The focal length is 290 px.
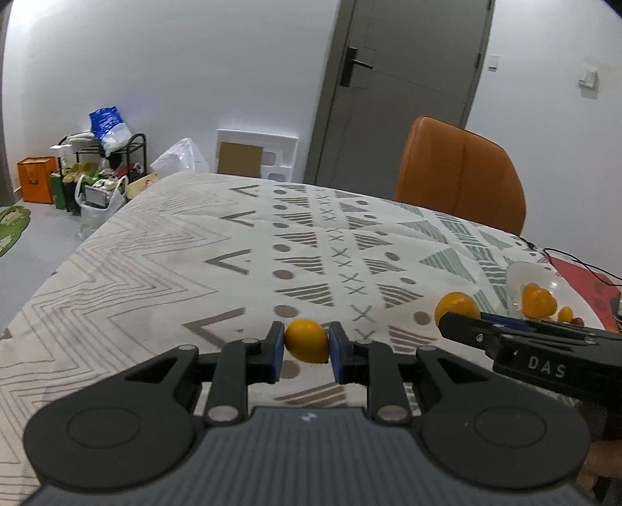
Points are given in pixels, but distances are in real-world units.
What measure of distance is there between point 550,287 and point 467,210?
0.49m

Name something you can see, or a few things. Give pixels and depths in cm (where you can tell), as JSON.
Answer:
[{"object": "orange chair", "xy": [459, 175], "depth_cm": 70.3}, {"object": "patterned tablecloth", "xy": [194, 253], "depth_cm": 26.4}, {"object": "rack", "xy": [137, 148], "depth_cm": 138.2}, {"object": "small yellow-orange fruit", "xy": [307, 338], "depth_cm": 13.0}, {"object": "black cable", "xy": [587, 266]}]

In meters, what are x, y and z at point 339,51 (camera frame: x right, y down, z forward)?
(0.160, -1.095, 1.232)

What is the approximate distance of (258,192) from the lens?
1.307 ft

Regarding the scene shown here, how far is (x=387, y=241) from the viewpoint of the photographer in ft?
1.13

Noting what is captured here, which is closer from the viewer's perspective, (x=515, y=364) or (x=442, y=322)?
(x=515, y=364)

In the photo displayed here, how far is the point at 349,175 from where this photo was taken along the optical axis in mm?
1640

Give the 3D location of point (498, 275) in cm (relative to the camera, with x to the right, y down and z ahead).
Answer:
(26.1, 2.1, 33.7)

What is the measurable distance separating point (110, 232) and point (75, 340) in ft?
0.49

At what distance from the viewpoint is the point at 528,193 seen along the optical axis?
97.1 cm

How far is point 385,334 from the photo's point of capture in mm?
227

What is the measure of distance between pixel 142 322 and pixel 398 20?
173.3 centimetres

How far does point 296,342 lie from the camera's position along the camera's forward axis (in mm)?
131

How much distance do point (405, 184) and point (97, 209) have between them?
1.45 meters

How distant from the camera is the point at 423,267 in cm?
31.7

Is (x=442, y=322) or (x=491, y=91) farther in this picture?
(x=491, y=91)

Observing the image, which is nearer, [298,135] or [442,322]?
[442,322]

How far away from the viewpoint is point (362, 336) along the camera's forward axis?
0.22 meters
